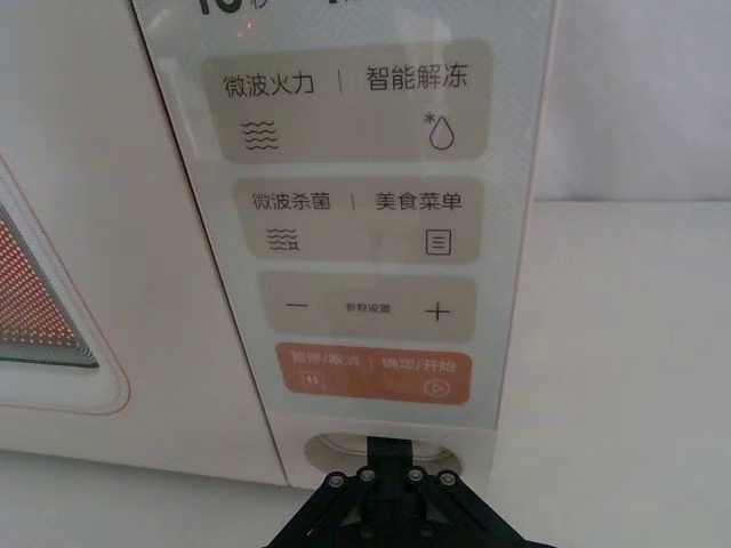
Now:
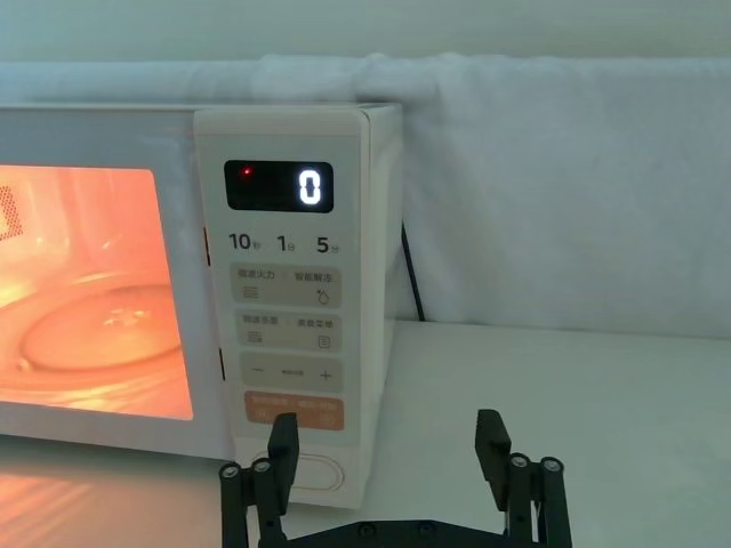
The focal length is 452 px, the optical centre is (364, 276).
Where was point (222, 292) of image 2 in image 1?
[196, 143]
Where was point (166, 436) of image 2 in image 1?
[158, 411]
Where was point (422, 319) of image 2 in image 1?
hidden
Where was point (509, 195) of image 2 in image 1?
out of view
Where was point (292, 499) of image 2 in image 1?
hidden
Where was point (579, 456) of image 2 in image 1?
out of view
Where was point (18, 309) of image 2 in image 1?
out of view
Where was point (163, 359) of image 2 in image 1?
hidden
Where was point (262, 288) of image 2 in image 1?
[286, 121]
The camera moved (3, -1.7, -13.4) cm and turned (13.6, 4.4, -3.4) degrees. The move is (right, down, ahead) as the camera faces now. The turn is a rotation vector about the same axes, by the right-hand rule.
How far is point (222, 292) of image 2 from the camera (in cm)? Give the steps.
Match in image 1: (196, 143)
Lens distortion: small
Without the rotation = (196, 143) rotated by (-13.6, -4.4, 3.4) degrees = (168, 241)
Disparity in x = 168 - 222 = -54 px
Pixels from centre = 168 - 364 = -196 px
Depth = (focal length * move right - pixels from centre * move ahead) / disparity = (452 * 3 - (-196) * (-13.4)) / (-54) = (1356 - 2626.4) / (-54) = -1270.4 / (-54) = 23.5 cm
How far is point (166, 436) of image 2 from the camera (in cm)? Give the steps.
Match in image 1: (158, 411)
Lens distortion: small
Without the rotation = (158, 411) rotated by (-13.6, -4.4, 3.4) degrees = (76, 532)
Disparity in y = 532 - 436 = 96 px
Pixels from centre = 532 - 276 = 256 px
Depth = (focal length * move down - pixels from centre * move ahead) / disparity = (452 * (-1.7) - 256 * (-13.4)) / 96 = (-768.4 - (-3430.4)) / 96 = 2662 / 96 = 27.7 cm
